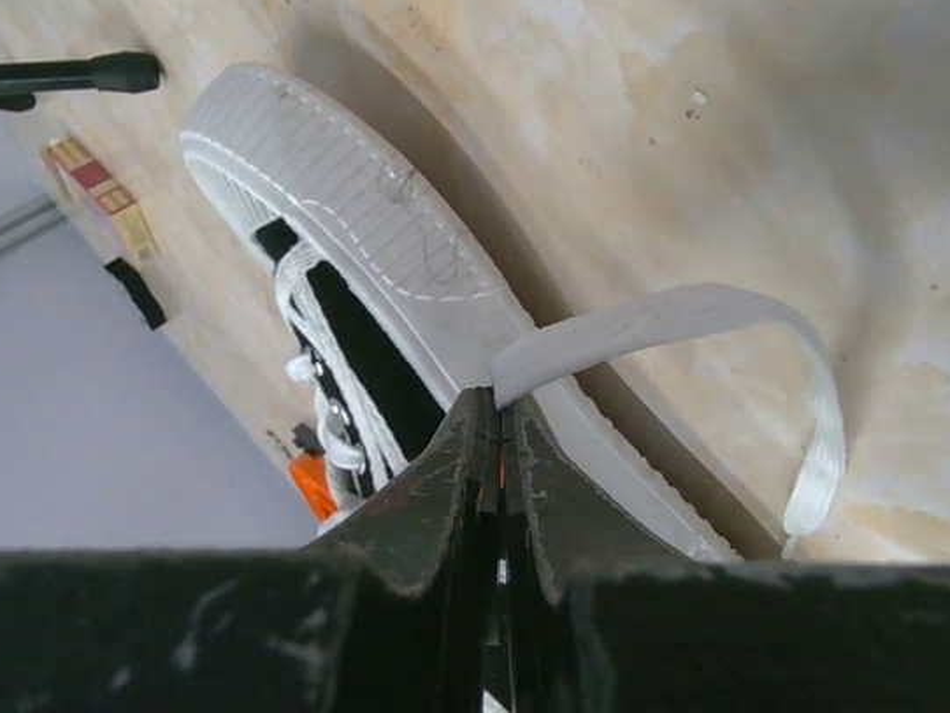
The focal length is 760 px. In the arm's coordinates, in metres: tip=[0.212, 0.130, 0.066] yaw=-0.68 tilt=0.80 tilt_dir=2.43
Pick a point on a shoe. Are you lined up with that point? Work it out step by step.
Shoe: at (403, 313)
Where the gripper would land if lowered vertically: (674, 261)
Error right in the image ≈ -0.045 m
Error up in the image ≈ -0.018 m
Image right, in the arm's axes = (cos(yaw), sin(yaw)) = (cos(-0.68), sin(-0.68)) = (0.778, -0.629)
Image up, in the arm's axes = (-sin(yaw), cos(yaw)) = (0.629, 0.778)
Move = error right * image right + error up * image up = -0.045 * (0.778, -0.629) + (-0.018) * (0.629, 0.778) = (-0.046, 0.014) m
Goal = tip + move = (0.212, 0.130) + (-0.046, 0.014) = (0.166, 0.144) m
Length of the move = sqrt((-0.046)^2 + 0.014^2) = 0.048 m
Lined up (within 0.02 m)? 0.048 >= 0.02, so no
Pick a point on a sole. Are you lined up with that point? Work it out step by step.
Sole: at (288, 160)
Where the gripper would land if lowered vertically: (674, 261)
Error right in the image ≈ -0.093 m
Error up in the image ≈ 0.001 m
Image right, in the arm's axes = (cos(yaw), sin(yaw)) = (cos(-0.68), sin(-0.68)) = (0.778, -0.629)
Image up, in the arm's axes = (-sin(yaw), cos(yaw)) = (0.629, 0.778)
Move = error right * image right + error up * image up = -0.093 * (0.778, -0.629) + 0.001 * (0.629, 0.778) = (-0.072, 0.059) m
Goal = tip + move = (0.212, 0.130) + (-0.072, 0.059) = (0.140, 0.189) m
Length of the move = sqrt((-0.072)^2 + 0.059^2) = 0.093 m
Lined up (within 0.02 m)? 0.093 >= 0.02, so no
